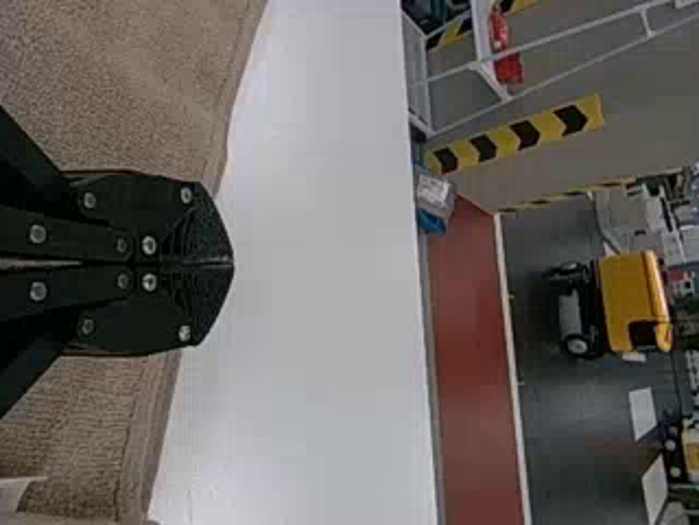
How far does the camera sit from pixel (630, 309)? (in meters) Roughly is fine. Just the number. 3.3
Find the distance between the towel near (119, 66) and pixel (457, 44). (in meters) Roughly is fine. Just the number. 2.3
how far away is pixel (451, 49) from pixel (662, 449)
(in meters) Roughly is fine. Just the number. 7.4
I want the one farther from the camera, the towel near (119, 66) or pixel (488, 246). pixel (488, 246)
